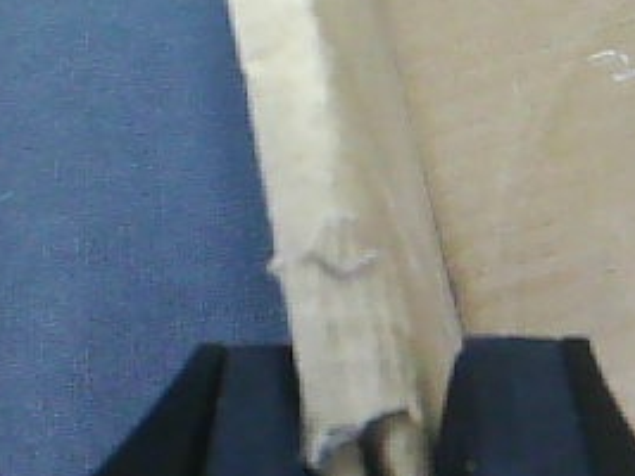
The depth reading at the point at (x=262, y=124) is 4.0 inches.
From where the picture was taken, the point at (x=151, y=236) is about 16.8 inches away.
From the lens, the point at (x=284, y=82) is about 4.1 inches away.
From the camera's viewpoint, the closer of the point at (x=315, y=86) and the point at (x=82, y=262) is the point at (x=315, y=86).
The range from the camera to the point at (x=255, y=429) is 3.7 inches.
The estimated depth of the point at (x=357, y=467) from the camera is 3.5 inches.
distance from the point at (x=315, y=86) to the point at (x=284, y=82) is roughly 0.1 inches
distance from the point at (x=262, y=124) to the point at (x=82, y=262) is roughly 13.5 inches
